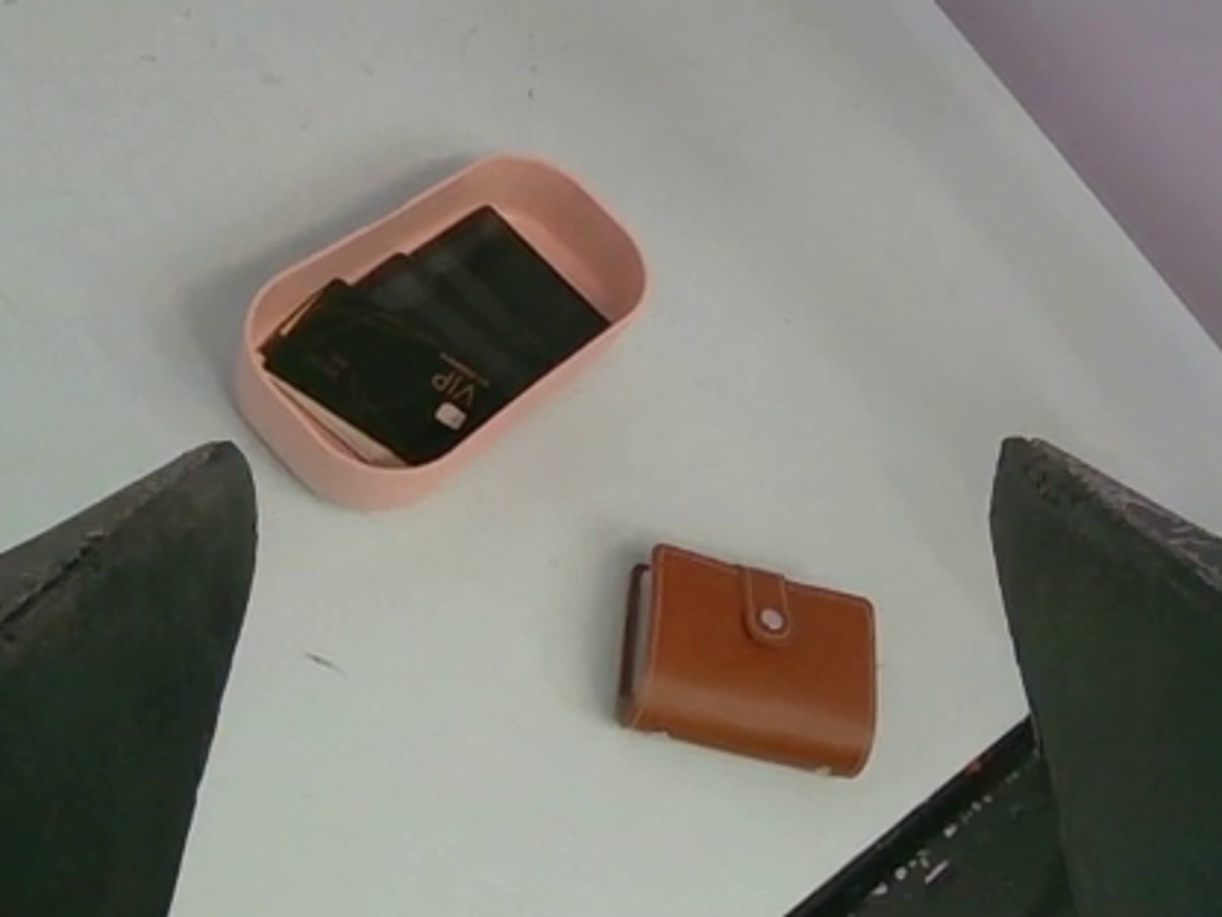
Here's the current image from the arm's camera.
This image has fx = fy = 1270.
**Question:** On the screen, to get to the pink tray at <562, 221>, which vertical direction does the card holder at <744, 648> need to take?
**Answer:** up

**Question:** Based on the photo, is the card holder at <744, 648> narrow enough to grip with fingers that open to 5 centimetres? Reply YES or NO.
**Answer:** NO

